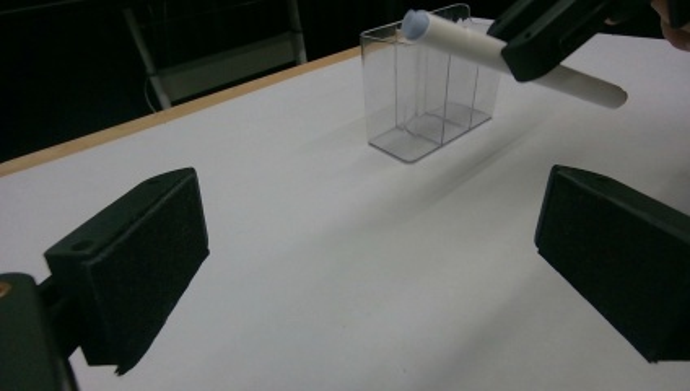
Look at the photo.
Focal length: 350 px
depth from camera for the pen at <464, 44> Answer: 159 mm
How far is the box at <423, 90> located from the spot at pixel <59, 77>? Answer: 1843 mm
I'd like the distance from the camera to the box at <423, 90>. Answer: 280 mm
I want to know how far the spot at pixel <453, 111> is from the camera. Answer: 318 mm
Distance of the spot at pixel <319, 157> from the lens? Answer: 344 mm
